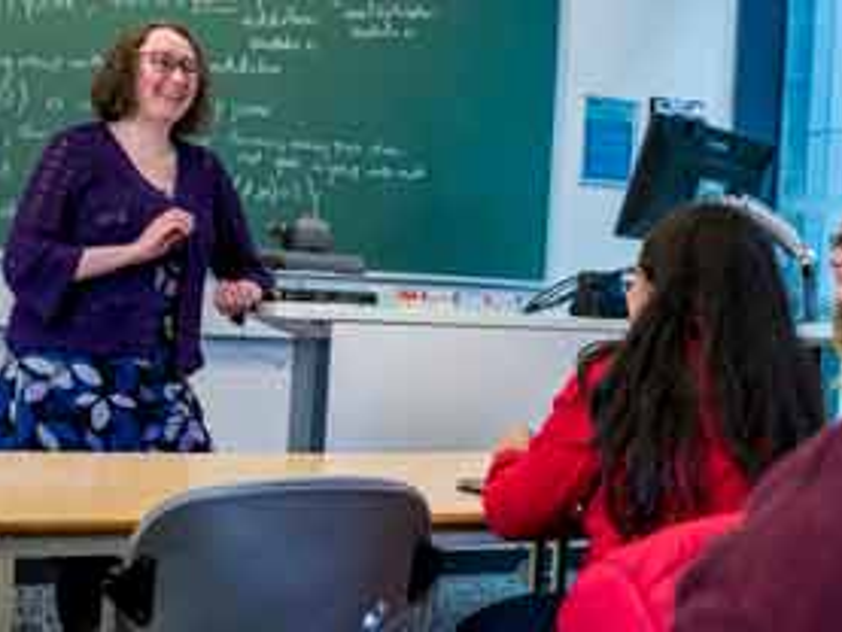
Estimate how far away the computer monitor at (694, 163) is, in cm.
314.8
